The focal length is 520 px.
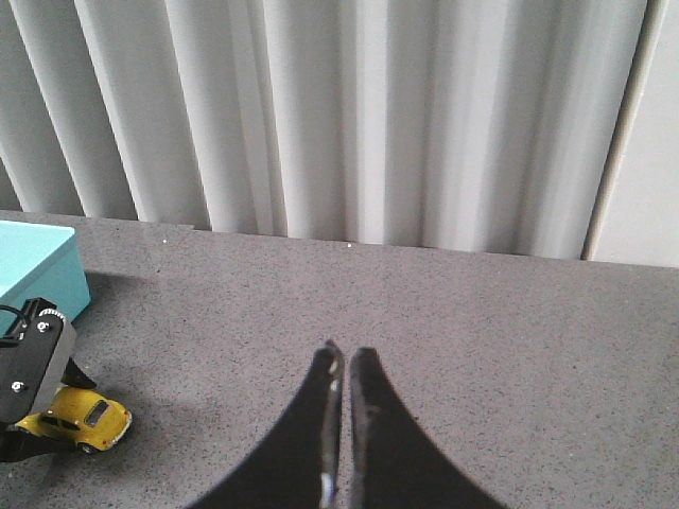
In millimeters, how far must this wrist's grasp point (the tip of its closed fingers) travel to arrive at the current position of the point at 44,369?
335

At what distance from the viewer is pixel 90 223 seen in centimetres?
81.2

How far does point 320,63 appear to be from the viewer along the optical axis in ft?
2.12

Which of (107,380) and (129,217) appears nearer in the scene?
(107,380)

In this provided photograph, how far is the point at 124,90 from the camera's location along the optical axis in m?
0.71

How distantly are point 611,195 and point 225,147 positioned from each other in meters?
0.51

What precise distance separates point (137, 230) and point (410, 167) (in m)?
0.42

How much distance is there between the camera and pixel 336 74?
0.66m

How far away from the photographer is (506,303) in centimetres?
62.4

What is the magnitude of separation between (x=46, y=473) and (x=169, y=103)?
490mm

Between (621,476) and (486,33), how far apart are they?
454mm

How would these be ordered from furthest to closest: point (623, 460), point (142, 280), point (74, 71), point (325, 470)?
point (74, 71), point (142, 280), point (623, 460), point (325, 470)

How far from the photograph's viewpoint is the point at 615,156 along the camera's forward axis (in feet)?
2.04

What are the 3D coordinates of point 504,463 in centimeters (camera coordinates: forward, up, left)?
(45.4, -19.1, -13.9)

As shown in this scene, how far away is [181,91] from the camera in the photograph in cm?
72.5

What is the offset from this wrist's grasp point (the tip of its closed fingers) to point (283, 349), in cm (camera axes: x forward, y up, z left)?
(45.8, -8.6, 6.7)

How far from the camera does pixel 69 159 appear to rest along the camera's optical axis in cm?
78.8

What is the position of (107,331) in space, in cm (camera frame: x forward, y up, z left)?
(61.1, -10.3, 27.5)

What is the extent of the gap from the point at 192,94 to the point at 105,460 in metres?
0.44

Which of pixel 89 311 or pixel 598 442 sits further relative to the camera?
pixel 89 311

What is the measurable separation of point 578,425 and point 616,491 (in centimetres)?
6.4

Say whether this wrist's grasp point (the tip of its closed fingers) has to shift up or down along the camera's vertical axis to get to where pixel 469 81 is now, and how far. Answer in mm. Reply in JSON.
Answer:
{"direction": "up", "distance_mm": 222}

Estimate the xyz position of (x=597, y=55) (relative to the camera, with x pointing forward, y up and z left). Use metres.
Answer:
(0.561, 0.201, -0.272)

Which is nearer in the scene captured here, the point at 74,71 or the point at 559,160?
the point at 559,160

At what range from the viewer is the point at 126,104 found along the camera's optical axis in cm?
71.5

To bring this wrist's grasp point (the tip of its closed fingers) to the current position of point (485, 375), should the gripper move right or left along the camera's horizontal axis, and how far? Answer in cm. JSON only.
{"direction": "right", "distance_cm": 14.5}

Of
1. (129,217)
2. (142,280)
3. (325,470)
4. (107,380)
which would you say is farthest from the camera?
(129,217)
